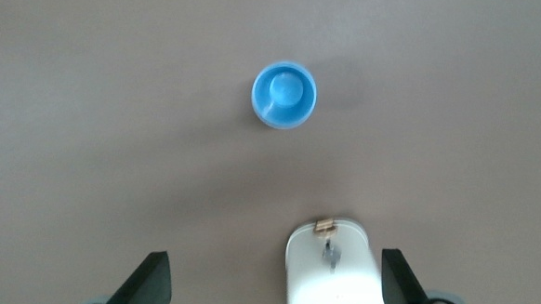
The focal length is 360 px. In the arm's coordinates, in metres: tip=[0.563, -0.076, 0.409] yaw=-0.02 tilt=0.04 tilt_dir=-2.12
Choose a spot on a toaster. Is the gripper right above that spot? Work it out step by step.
Toaster: at (332, 282)
Where the gripper would land: (295, 124)
Error right in the image ~ 0.048 m
Error up in the image ~ -0.177 m
Image right, in the arm's axes = (cos(yaw), sin(yaw)) = (cos(-0.02), sin(-0.02)) = (1.000, -0.020)
Image up, in the arm's axes = (-sin(yaw), cos(yaw)) = (0.020, 1.000)
Move = error right * image right + error up * image up = 0.048 * (1.000, -0.020) + (-0.177) * (0.020, 1.000) = (0.044, -0.178) m
Target = tip + move = (0.563, -0.076) + (0.044, -0.178) = (0.607, -0.254) m
Length of the move = sqrt(0.044**2 + (-0.178)**2) = 0.183 m
Lined up (within 0.02 m)? 0.183 >= 0.02, so no
